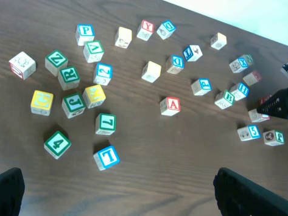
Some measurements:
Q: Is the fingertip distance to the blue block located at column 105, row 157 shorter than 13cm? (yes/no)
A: no
